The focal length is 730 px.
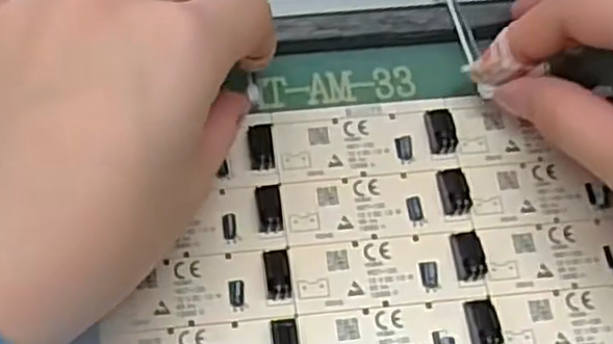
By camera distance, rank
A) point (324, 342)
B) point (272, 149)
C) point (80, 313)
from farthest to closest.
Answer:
point (272, 149) > point (324, 342) > point (80, 313)

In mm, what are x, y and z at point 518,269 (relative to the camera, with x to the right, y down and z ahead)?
(73, 34, 254)

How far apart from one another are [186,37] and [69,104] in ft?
0.111

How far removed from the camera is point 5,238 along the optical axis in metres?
0.161

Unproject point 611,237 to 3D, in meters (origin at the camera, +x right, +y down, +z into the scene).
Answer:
(0.106, 0.024, 0.262)

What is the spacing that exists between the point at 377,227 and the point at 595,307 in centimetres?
7.8

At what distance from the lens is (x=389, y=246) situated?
0.253 metres

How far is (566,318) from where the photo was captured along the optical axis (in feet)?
0.812

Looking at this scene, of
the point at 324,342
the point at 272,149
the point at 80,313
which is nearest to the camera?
the point at 80,313

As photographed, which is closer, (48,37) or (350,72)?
(48,37)

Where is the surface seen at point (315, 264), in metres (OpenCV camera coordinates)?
(0.003, 0.032, 0.248)

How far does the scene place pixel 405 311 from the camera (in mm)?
243

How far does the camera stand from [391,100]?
28.0 cm

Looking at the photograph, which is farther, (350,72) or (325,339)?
(350,72)

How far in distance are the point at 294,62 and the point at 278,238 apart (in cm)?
7.3

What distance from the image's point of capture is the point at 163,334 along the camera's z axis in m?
0.233

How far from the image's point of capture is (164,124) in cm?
18.1

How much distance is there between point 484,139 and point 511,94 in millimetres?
21

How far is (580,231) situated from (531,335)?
4.4cm

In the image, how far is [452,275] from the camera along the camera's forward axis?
0.249 metres

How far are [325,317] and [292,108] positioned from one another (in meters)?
0.081

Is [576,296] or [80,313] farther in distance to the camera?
[576,296]

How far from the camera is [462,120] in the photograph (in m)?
0.277
